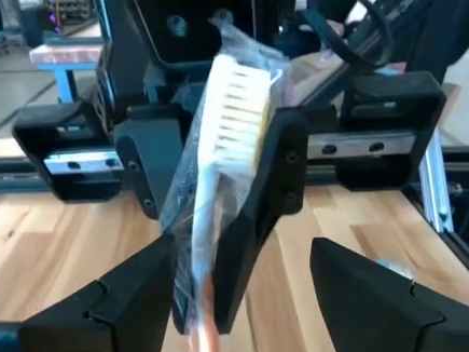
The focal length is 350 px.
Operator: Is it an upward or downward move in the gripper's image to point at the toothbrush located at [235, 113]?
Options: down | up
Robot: up
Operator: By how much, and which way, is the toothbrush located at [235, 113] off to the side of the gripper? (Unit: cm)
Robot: 0.4 cm to the left
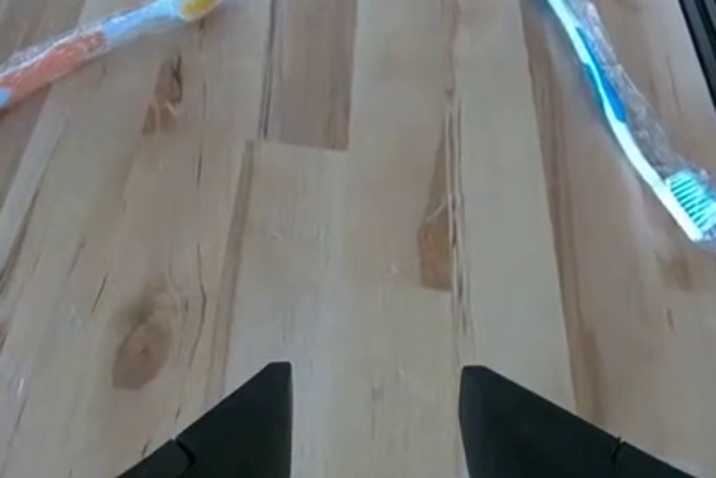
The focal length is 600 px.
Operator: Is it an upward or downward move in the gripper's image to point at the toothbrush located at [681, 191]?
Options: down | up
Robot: up
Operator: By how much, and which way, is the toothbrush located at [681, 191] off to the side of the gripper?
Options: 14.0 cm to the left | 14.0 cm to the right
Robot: 14.0 cm to the right
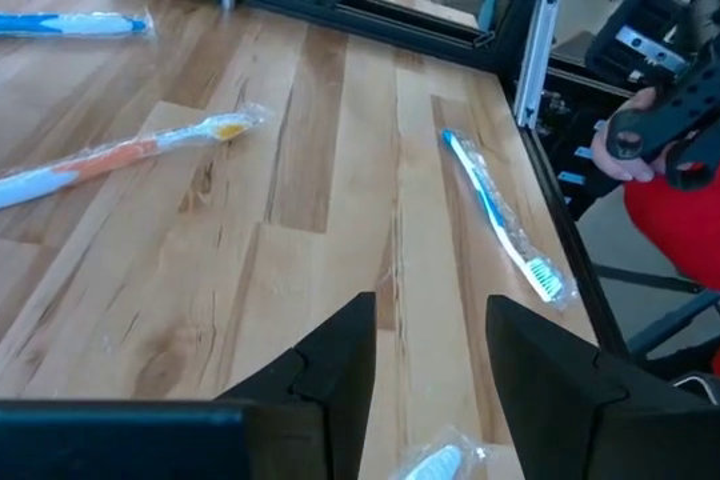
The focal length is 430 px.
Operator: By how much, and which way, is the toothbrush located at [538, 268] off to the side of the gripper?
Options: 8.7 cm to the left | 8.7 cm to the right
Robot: 8.7 cm to the right
